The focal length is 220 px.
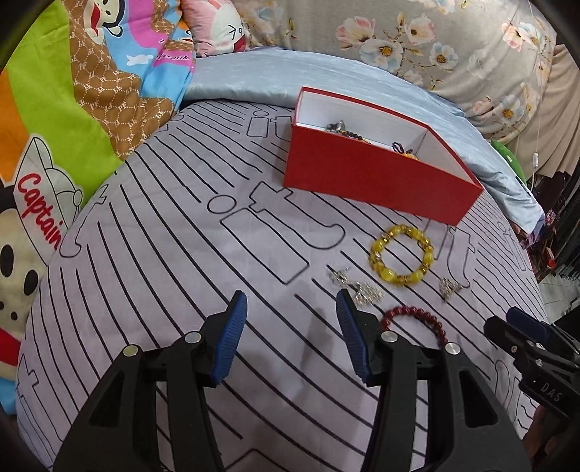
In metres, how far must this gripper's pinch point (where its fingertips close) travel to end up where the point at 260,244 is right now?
0.052

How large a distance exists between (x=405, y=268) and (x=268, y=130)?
0.253 m

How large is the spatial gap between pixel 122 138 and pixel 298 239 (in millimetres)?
339

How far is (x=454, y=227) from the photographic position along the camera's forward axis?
22.8cm

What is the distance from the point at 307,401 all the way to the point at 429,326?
0.370 ft

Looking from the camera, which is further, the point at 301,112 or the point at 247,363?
the point at 301,112

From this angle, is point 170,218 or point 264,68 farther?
point 264,68

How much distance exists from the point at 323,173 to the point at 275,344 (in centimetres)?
15.0

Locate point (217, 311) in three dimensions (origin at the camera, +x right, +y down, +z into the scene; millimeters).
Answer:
(-47, 48, 131)

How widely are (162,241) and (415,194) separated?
0.785ft

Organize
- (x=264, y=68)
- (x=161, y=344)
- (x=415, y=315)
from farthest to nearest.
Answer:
(x=264, y=68)
(x=415, y=315)
(x=161, y=344)

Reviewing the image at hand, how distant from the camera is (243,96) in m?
0.341

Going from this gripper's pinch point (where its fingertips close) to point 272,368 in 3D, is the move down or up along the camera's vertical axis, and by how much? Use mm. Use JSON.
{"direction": "down", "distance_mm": 44}

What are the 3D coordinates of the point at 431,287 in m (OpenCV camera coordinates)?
(0.128, 0.046, 0.169)

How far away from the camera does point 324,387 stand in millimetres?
111

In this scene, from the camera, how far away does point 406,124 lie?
0.990 feet

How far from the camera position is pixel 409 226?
211 millimetres

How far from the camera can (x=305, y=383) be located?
112 mm

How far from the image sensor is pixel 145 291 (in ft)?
0.419

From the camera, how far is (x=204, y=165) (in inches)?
8.67

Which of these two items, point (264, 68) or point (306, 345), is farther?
point (264, 68)

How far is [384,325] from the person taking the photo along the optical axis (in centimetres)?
13.8

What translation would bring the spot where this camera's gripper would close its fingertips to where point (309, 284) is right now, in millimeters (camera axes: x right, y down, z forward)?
(14, -1, 24)

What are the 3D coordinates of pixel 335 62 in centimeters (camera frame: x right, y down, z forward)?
(20.3, -77.3, 76.4)

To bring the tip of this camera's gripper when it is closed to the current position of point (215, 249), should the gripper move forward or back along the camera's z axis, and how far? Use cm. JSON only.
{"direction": "forward", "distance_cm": 2.8}

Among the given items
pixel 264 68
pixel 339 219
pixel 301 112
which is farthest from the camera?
pixel 264 68

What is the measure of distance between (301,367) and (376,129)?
13.85 inches
